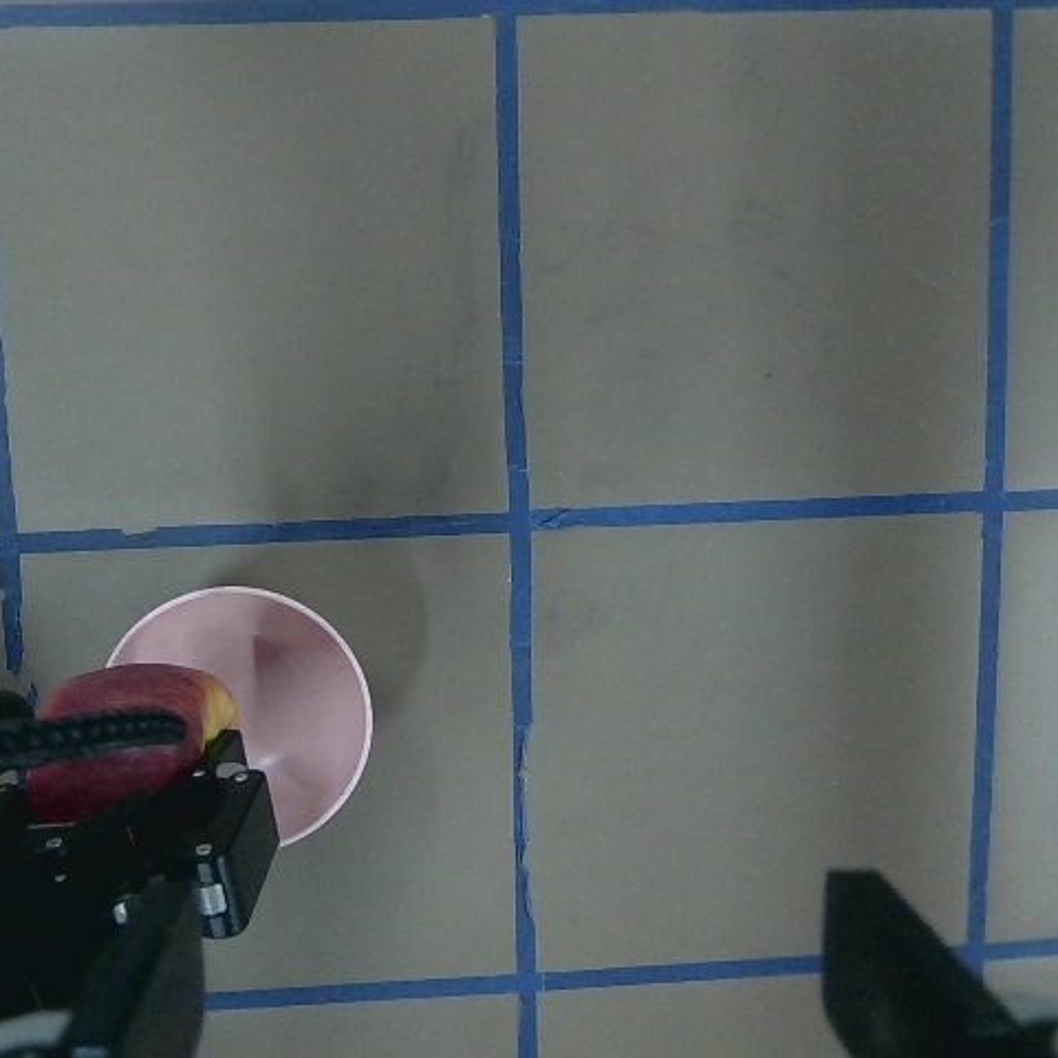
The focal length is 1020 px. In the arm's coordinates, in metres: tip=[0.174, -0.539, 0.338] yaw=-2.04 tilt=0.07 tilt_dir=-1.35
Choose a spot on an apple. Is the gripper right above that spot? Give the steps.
Apple: pixel (69, 792)
Where the gripper would land: (422, 612)
Error right in the image ≈ -0.117 m
Error up in the image ≈ -0.028 m
Image right, in the arm's axes = (cos(yaw), sin(yaw)) = (cos(-2.04), sin(-2.04)) = (-0.452, -0.892)
Image up, in the arm's axes = (-sin(yaw), cos(yaw)) = (0.892, -0.452)
Move = error right × image right + error up × image up = -0.117 × (-0.452, -0.892) + (-0.028) × (0.892, -0.452) = (0.028, 0.117) m
Goal = tip + move = (0.174, -0.539) + (0.028, 0.117) = (0.202, -0.422) m
Length of the move = √(0.028² + 0.117²) = 0.120 m
Lined up (within 0.02 m)? 0.120 ≥ 0.02, so no
